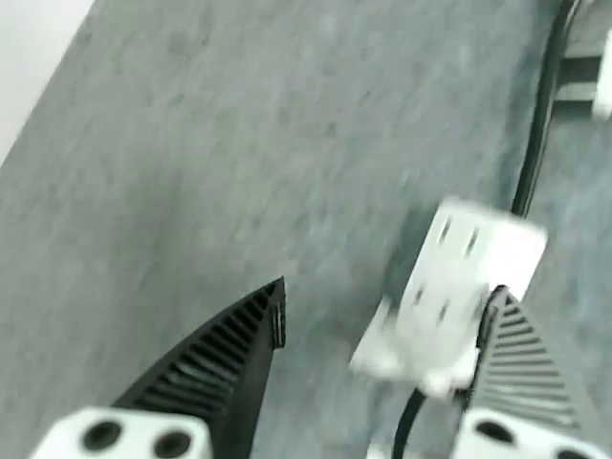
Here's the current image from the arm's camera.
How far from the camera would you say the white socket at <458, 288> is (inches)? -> 5.6 inches.
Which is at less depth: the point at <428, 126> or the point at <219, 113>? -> It looks like the point at <428, 126> is nearer.
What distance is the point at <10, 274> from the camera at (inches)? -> About 9.8 inches.
